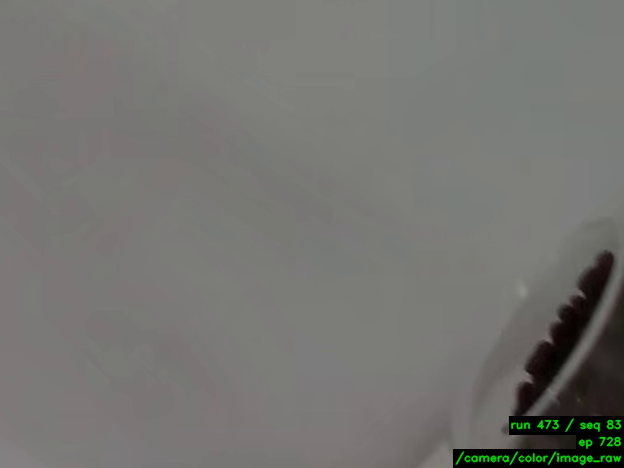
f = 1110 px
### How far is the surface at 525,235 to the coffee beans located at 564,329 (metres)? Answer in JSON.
{"answer_m": 0.189}

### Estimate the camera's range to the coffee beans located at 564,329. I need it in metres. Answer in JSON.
{"answer_m": 0.362}

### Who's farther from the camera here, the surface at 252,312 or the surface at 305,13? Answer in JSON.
{"answer": "surface at 252,312"}

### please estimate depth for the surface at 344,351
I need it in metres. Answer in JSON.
{"answer_m": 0.593}

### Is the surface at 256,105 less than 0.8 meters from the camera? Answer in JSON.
{"answer": true}

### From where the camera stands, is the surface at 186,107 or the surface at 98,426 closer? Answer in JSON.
{"answer": "surface at 186,107"}

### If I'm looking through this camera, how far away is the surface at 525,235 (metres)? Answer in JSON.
{"answer_m": 0.547}

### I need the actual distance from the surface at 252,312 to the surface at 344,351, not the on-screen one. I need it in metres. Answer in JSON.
{"answer_m": 0.053}

